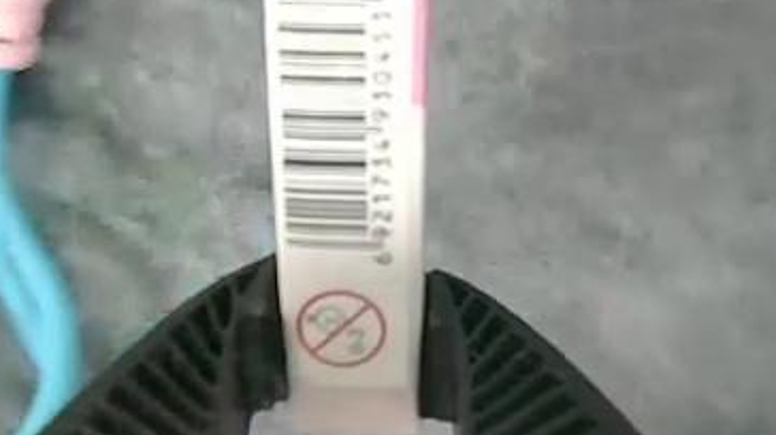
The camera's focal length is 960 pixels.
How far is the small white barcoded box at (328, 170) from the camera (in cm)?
11.2
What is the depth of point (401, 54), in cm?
10.8
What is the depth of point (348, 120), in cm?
11.2
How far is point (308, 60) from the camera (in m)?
0.109
